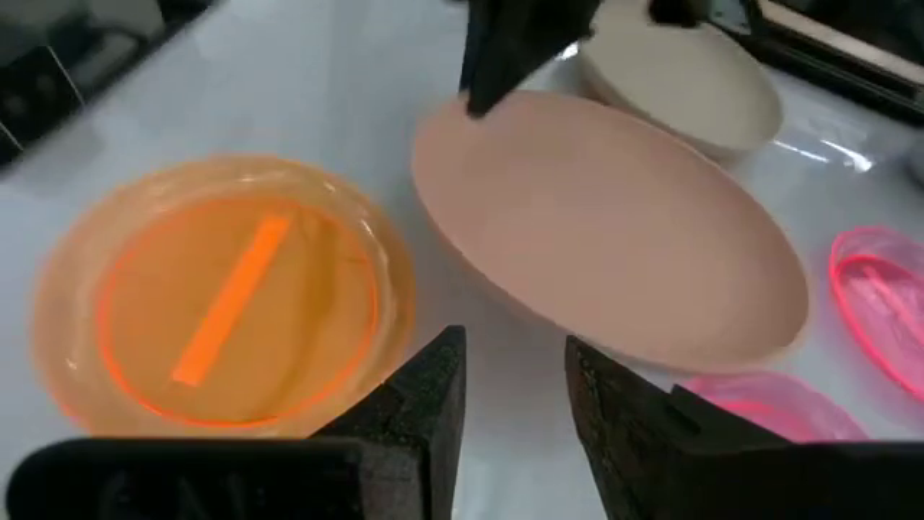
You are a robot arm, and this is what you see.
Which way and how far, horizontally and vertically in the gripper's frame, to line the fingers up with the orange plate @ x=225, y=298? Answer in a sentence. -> Move 0.124m left and 0.037m down.
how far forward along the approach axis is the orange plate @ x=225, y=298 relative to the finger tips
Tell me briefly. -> Looks like 0.105m.
